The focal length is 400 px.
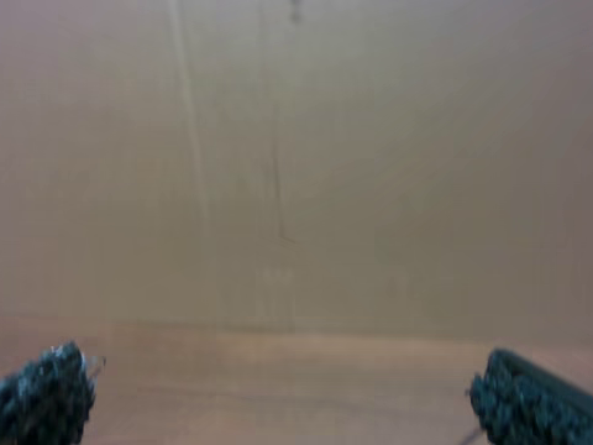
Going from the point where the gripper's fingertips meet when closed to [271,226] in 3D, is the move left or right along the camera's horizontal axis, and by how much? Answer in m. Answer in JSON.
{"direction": "left", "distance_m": 0.041}

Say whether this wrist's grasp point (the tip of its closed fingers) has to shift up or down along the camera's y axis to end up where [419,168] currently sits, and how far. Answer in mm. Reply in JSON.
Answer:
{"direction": "up", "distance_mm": 114}

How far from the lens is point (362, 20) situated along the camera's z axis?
0.548 metres

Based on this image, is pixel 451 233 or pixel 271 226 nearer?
pixel 451 233

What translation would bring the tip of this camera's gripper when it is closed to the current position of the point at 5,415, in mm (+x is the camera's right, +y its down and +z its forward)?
(-47, -2, -30)

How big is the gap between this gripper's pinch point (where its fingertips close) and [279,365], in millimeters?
593

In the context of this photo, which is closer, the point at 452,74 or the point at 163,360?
the point at 452,74

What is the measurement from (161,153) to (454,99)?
468 mm

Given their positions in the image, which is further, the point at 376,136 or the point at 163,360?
the point at 163,360

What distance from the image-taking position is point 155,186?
70.0 cm

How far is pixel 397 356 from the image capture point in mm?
644

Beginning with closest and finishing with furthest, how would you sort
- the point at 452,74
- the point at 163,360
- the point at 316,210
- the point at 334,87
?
the point at 452,74
the point at 334,87
the point at 316,210
the point at 163,360

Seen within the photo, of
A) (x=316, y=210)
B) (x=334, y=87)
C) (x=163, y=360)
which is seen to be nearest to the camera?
(x=334, y=87)

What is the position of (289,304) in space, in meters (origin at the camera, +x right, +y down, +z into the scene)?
(-0.012, 0.146, 0.713)

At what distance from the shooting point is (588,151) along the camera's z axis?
1.755 ft

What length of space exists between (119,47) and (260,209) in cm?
34.5

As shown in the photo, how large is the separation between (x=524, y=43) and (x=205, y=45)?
44.3 centimetres

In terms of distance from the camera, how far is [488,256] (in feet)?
1.996

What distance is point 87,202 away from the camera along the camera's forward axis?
74.4 cm

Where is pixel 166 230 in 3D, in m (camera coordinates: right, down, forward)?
(-0.236, 0.015, 0.723)

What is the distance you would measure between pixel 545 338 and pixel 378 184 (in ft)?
1.167

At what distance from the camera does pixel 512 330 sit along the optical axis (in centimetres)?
63.6

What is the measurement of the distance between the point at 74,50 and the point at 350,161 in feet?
1.615

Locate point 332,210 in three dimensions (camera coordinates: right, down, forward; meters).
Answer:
(0.058, -0.019, 0.642)

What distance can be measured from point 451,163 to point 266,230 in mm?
308

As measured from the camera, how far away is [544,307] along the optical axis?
0.612 meters

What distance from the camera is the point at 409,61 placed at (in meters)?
0.551
